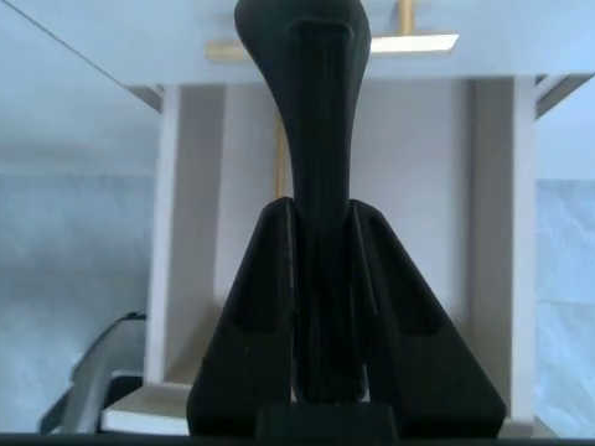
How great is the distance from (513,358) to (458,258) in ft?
0.518

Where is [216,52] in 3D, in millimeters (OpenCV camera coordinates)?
(-55, -113, 268)

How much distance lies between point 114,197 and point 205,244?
65.1 centimetres

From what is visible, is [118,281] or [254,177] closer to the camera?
[254,177]

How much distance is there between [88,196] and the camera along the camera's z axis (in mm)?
1046

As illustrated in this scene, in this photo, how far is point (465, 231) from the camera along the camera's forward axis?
50.9 cm

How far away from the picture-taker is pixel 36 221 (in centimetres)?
106.9

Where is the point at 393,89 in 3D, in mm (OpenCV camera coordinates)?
(123, -172, 528)

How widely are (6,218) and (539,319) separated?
4.346 feet

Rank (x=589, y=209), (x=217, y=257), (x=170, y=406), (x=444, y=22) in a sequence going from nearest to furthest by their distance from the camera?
(x=444, y=22), (x=170, y=406), (x=217, y=257), (x=589, y=209)

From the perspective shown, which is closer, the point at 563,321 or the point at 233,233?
the point at 233,233

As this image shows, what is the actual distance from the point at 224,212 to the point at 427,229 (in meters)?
0.263

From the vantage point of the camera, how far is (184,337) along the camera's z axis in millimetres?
450

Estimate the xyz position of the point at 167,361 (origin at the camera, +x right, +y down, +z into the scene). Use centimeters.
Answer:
(-13.6, 14.4, 41.9)

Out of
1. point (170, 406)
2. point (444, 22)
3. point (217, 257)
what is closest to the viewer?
point (444, 22)

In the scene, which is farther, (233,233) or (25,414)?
(25,414)

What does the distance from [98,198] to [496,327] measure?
970mm

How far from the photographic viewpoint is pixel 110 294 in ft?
3.374

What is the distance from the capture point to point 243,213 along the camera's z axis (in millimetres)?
545

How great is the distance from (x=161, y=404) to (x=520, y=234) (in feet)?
1.227

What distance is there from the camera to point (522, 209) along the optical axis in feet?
1.237

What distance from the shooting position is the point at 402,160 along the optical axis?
0.523m

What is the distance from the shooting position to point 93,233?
104.1cm
